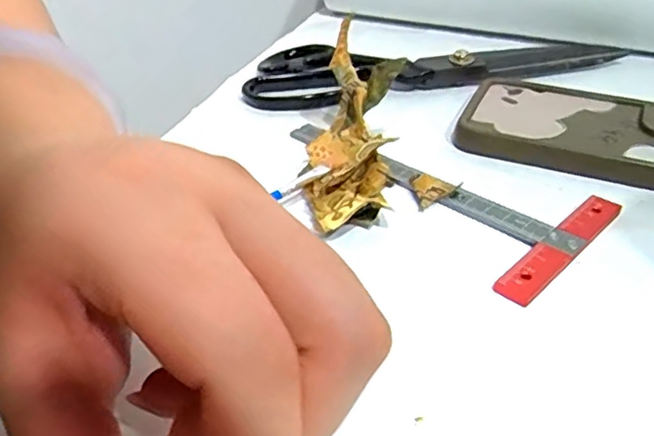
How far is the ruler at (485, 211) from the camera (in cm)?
29.9
